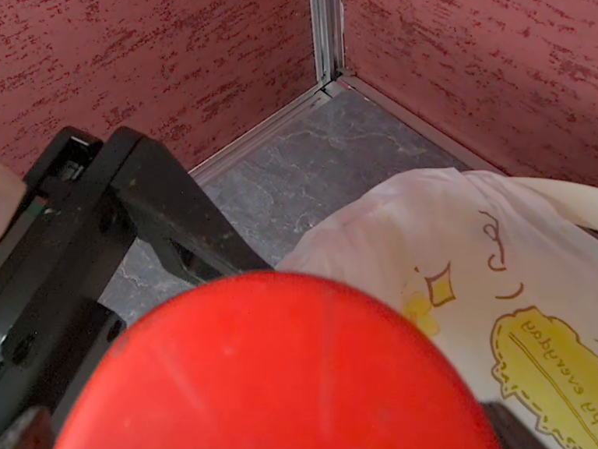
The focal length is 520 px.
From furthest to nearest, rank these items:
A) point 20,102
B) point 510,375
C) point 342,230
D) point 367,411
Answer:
point 20,102, point 510,375, point 342,230, point 367,411

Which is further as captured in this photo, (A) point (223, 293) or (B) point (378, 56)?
(B) point (378, 56)

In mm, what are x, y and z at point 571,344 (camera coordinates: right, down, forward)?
(147, 58, 310)

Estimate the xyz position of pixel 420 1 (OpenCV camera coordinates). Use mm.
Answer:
(148, -259, 631)

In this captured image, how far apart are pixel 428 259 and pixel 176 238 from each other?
17.5 centimetres

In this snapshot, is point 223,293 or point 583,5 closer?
point 223,293

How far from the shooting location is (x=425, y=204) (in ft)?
0.95

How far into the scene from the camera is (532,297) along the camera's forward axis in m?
0.31

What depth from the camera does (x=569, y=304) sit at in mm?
295

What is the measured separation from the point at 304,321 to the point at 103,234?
0.348 feet

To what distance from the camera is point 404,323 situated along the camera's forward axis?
79 millimetres

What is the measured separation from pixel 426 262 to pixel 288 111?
1.877 ft

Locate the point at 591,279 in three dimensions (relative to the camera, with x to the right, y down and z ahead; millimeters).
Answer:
(143, 23, 278)

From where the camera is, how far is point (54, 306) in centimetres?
15.0

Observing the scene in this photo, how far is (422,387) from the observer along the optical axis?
0.248 ft

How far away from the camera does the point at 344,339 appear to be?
7.5 centimetres

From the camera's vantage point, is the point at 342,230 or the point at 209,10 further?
the point at 209,10

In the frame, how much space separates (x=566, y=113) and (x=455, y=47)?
145 mm

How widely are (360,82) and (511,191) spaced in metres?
0.57

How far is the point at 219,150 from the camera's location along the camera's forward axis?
2.636 ft

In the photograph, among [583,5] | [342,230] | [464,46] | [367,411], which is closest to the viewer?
[367,411]

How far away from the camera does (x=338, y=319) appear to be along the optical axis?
0.249ft

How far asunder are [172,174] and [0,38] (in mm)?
460
